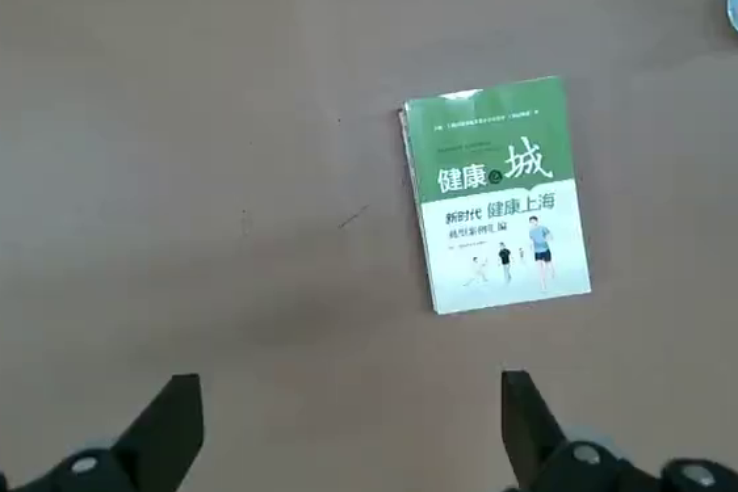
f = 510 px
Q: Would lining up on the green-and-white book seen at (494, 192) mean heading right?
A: yes
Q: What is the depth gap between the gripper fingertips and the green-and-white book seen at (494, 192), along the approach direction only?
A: 40.7 centimetres
